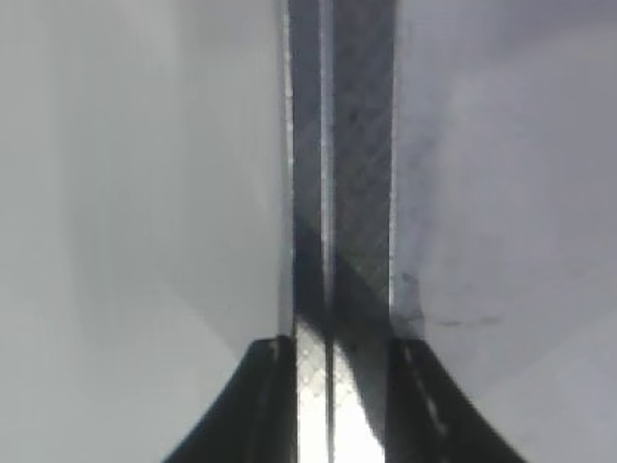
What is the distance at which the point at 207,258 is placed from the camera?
11.6 cm

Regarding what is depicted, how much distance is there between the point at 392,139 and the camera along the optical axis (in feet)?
0.352

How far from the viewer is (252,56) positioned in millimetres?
104

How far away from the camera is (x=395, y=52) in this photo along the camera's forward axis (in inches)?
4.05

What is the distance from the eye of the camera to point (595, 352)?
0.123 metres

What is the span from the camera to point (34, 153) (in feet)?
0.363

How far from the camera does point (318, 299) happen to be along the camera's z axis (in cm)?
11.6

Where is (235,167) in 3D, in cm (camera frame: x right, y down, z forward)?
(-1.1, -1.0, 11.0)

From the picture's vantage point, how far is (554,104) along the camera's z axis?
0.351ft

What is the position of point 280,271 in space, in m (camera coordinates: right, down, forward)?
(-0.004, 0.006, 0.117)

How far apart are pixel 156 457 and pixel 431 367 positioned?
0.183 ft

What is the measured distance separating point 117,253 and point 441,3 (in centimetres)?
6.2

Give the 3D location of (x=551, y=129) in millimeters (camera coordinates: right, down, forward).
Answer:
(36, -15, 108)

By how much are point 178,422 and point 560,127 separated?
0.264 ft

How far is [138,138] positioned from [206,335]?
0.114 ft

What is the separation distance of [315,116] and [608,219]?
0.162ft

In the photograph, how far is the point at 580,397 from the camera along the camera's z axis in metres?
0.126

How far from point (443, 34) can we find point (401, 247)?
0.108 feet
